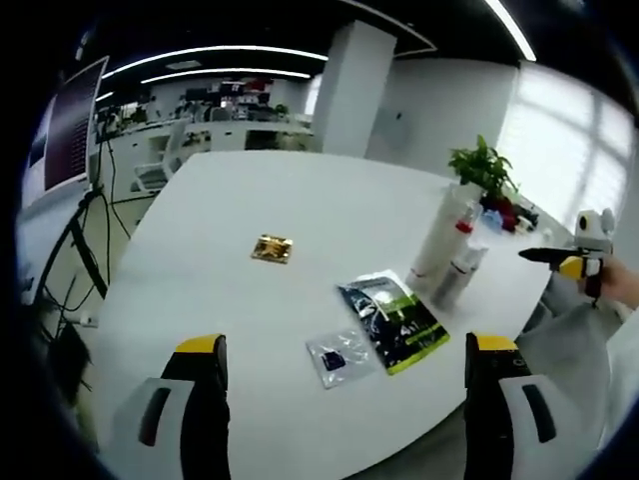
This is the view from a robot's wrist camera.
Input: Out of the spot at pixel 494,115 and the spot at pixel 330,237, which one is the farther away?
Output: the spot at pixel 494,115
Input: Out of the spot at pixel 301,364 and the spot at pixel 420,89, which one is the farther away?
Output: the spot at pixel 420,89
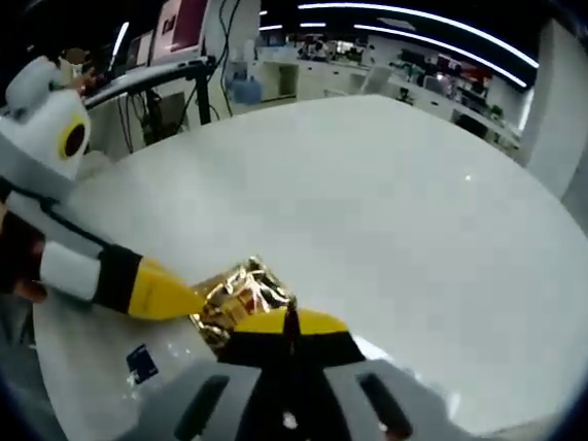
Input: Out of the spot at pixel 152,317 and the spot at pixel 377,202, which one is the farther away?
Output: the spot at pixel 377,202
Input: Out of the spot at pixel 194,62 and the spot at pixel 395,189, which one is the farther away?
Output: the spot at pixel 194,62
